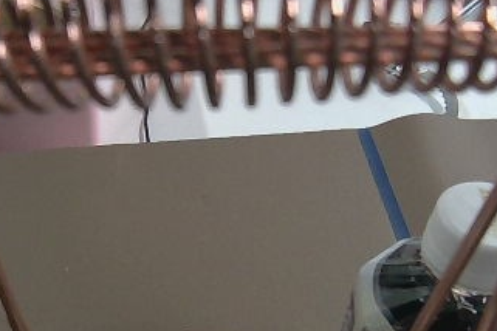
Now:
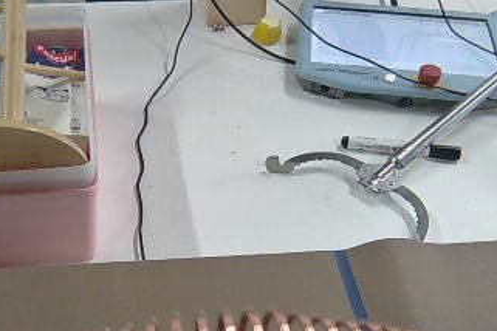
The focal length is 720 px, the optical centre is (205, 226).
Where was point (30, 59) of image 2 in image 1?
out of view
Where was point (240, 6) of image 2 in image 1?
out of view
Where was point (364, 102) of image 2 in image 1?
out of view
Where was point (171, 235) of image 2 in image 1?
[179, 128]
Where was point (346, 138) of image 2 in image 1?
hidden
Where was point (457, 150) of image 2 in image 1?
hidden
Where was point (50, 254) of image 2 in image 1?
[49, 147]
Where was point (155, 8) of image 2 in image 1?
out of view
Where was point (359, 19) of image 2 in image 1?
out of view
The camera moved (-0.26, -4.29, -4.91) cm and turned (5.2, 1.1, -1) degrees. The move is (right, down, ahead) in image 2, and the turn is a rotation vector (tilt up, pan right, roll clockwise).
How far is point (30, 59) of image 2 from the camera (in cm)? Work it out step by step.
Same point in image 1: out of view, so can't triangulate
Depth ≈ 83.3 cm
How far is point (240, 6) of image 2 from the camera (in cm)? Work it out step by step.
Same point in image 1: out of view, so can't triangulate
Depth ≈ 109.5 cm
